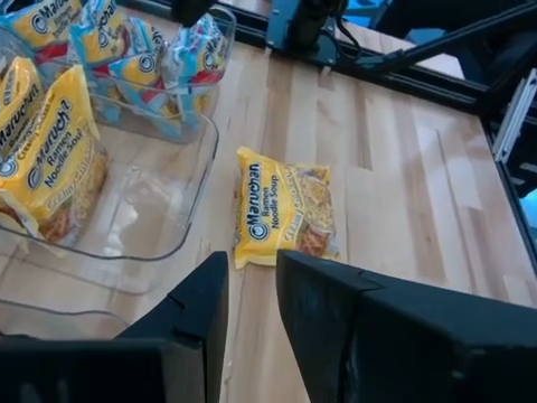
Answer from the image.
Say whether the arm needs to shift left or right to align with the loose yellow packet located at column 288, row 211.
It's right for the loose yellow packet located at column 288, row 211.
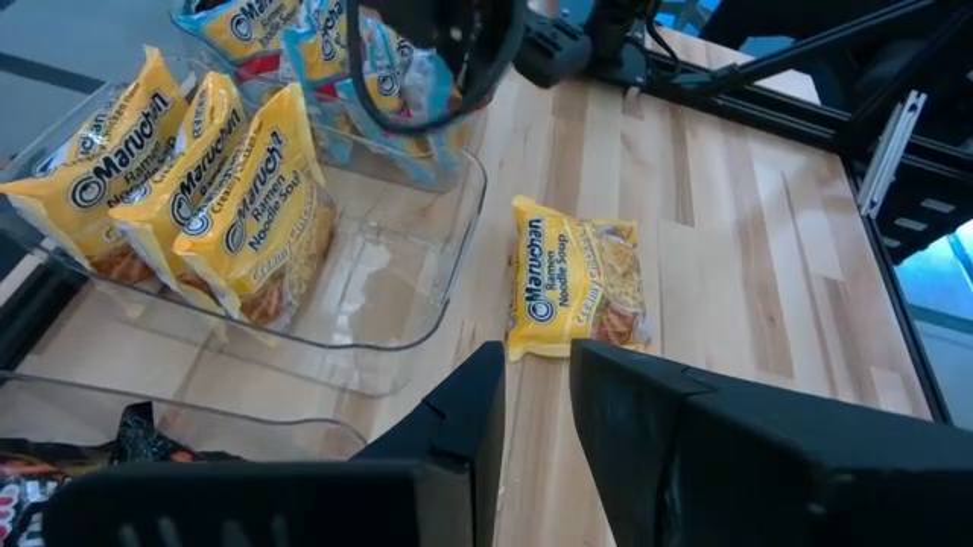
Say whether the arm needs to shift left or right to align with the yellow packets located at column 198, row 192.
It's left for the yellow packets located at column 198, row 192.
